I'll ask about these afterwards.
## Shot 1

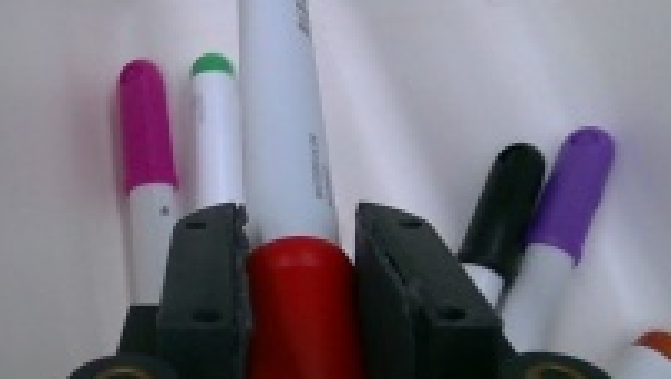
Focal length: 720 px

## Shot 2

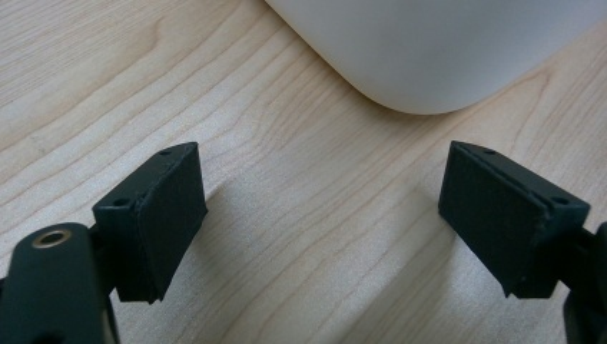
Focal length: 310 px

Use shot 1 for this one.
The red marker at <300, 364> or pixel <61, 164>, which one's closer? The red marker at <300, 364>
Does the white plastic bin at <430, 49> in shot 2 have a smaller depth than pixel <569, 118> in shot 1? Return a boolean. True
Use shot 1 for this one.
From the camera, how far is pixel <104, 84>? 0.231 m
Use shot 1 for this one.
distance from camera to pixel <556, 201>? 0.229 m
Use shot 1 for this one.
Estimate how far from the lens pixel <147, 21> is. 0.247 m
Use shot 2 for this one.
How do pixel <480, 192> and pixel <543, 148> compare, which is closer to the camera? Pixel <480, 192>
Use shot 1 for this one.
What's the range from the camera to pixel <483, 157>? 0.249 m
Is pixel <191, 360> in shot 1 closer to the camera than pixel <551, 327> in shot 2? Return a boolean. True
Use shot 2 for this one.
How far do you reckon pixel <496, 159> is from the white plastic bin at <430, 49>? 0.033 m
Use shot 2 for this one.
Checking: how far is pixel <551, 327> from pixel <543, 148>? 0.064 m
